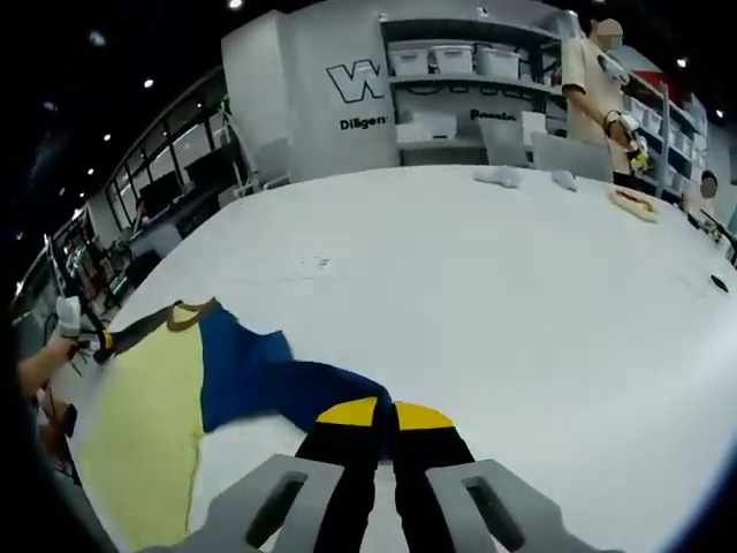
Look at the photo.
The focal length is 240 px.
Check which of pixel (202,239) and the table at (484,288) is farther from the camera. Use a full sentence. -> Of pixel (202,239) and the table at (484,288), the more distant from the viewpoint is pixel (202,239).
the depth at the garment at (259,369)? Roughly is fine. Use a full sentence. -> From the lens, the garment at (259,369) is about 214 millimetres away.
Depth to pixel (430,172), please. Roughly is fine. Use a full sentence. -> The z-distance from the camera to pixel (430,172) is 693 millimetres.
